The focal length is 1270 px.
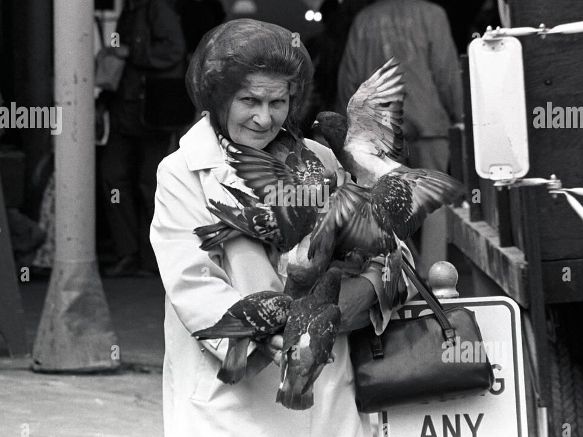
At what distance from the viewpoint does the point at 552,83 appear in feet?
16.7

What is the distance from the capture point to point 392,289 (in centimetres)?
321

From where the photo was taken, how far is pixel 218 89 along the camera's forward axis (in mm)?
3256

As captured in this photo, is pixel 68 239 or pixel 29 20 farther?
pixel 29 20

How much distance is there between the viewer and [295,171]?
3090 millimetres

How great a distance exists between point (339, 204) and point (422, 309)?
0.51 m

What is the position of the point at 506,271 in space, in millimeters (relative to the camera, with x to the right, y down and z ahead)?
(891, 222, 5230)

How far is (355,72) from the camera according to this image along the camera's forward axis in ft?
29.2

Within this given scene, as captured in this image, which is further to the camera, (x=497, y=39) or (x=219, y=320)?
(x=497, y=39)

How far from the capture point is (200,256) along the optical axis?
3.17 m

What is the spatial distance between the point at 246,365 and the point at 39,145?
844 centimetres

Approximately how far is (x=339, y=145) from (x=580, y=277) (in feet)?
6.52

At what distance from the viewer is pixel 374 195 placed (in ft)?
10.1

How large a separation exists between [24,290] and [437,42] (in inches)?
152

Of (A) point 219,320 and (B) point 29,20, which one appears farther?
(B) point 29,20

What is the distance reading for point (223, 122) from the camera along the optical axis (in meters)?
3.33

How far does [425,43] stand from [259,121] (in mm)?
5781

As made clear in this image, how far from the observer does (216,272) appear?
10.5 feet

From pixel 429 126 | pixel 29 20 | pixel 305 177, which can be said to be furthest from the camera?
pixel 29 20

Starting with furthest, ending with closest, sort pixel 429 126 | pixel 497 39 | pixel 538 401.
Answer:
pixel 429 126 → pixel 538 401 → pixel 497 39

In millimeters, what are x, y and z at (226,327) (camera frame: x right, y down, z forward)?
(-156, 261, 3033)

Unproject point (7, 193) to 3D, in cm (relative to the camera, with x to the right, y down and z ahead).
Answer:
(-228, -20, 1016)

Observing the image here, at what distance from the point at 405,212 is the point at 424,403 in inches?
22.5
